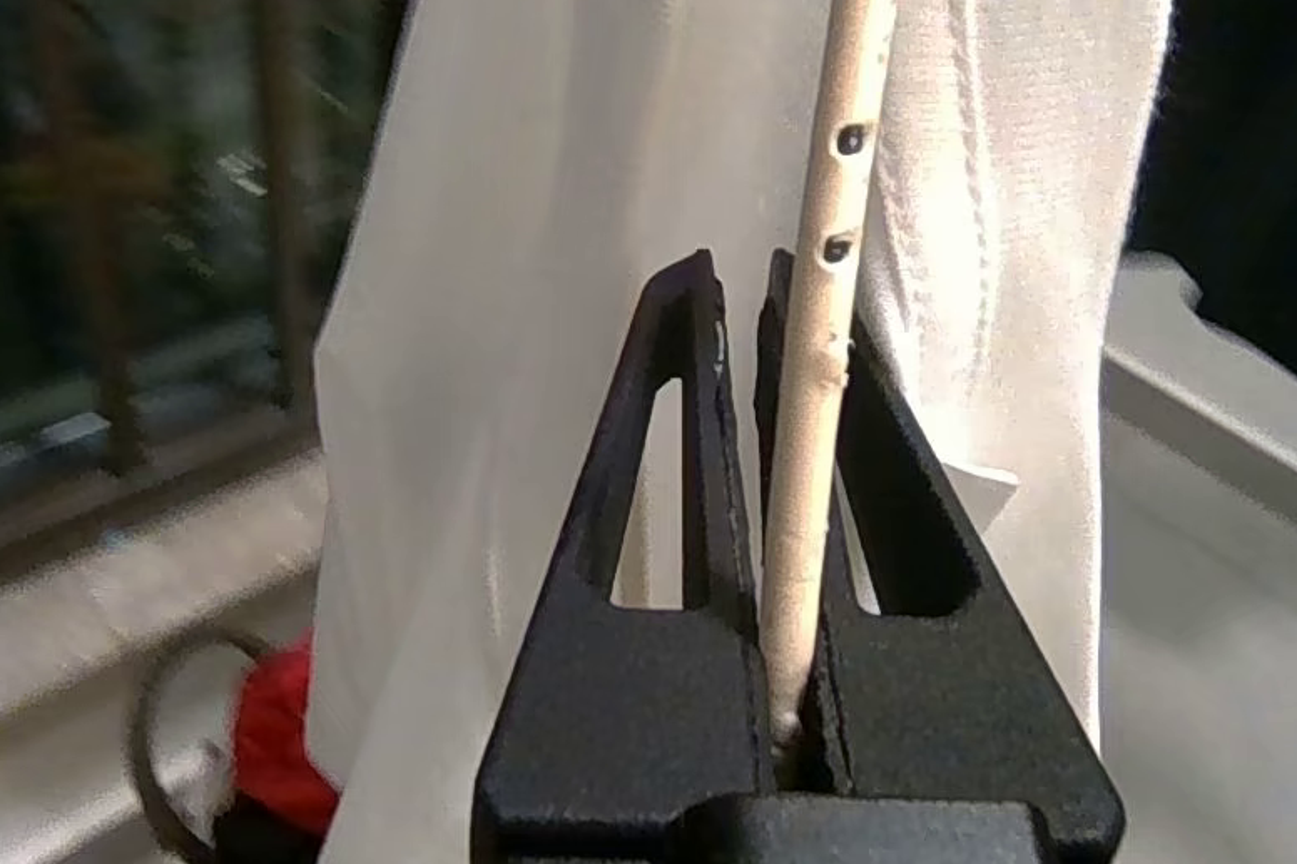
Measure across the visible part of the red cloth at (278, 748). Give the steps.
Physical span ≈ 9.8 cm
Edges: (263, 660), (292, 825)
Span in pixels = √((292 − 263)² + (825 − 660)²) = 168 px
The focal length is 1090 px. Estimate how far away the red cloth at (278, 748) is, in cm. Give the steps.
Depth = focal length × physical span ÷ span in pixels = 1090 × 9.8 ÷ 168 = 63.6 cm
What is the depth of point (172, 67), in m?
0.705
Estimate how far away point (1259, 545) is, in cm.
136.4
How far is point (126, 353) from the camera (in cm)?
73.1
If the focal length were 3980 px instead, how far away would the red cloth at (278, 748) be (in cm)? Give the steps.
Depth = focal length × physical span ÷ span in pixels = 3980 × 9.8 ÷ 168 = 232.2 cm
